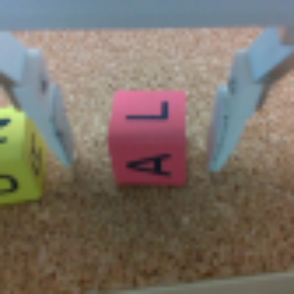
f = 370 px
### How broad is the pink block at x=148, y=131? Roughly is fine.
3 centimeters.

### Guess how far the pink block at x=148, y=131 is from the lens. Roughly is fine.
17 centimeters.

